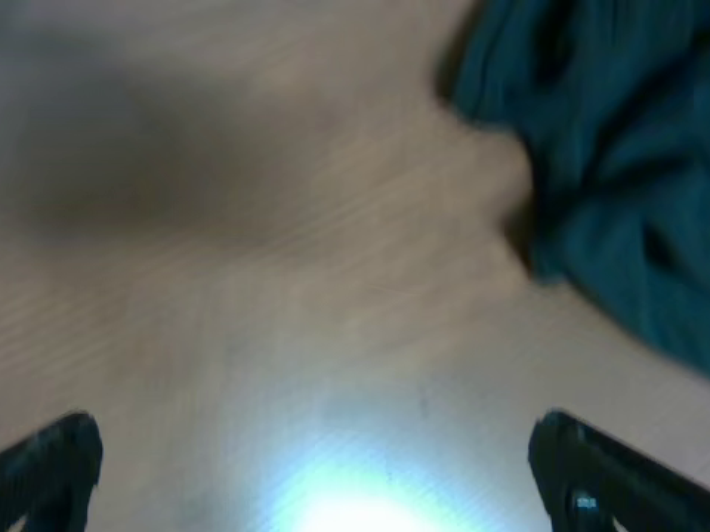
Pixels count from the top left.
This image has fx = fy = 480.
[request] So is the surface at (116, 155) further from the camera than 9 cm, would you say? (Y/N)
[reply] Y.
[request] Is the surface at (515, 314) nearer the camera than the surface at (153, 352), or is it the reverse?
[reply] The surface at (153, 352).
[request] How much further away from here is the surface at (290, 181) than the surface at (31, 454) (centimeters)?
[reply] 17 cm.
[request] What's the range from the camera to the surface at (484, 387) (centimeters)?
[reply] 26 cm.
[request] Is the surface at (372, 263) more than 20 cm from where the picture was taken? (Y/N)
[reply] Y.
